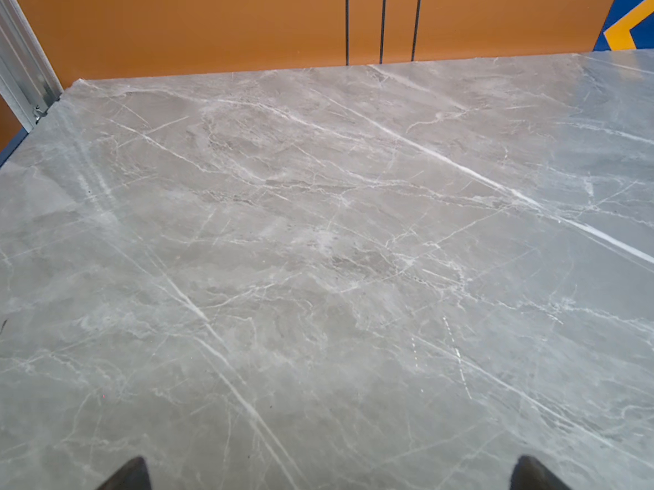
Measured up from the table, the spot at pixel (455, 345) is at 0.000 meters.
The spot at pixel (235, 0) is 0.051 meters above the table.
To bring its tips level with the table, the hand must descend 0.061 meters.
